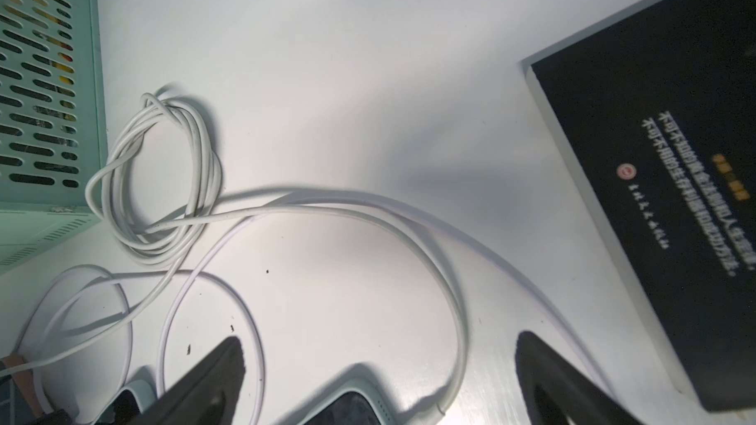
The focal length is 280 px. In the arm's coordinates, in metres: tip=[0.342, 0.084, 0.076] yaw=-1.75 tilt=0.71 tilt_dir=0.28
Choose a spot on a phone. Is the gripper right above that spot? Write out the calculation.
Phone: at (352, 405)
Going straight down, the gripper lands at: (416, 302)
Error right in the picture ≈ -0.034 m
Error up in the picture ≈ -0.051 m
Picture right, in the arm's axes = (cos(yaw), sin(yaw)) = (cos(-1.75), sin(-1.75)) = (-0.178, -0.984)
Picture up, in the arm's axes = (-sin(yaw), cos(yaw)) = (0.984, -0.178)
Move = error right × picture right + error up × picture up = -0.034 × (-0.178, -0.984) + (-0.051) × (0.984, -0.178) = (-0.044, 0.043) m
New position = tip + move = (0.342, 0.084) + (-0.044, 0.043) = (0.298, 0.127) m
Distance to move = √((-0.044)² + 0.043²) = 0.062 m
Lined up (within 0.02 m)? 0.062 ≥ 0.02, so no
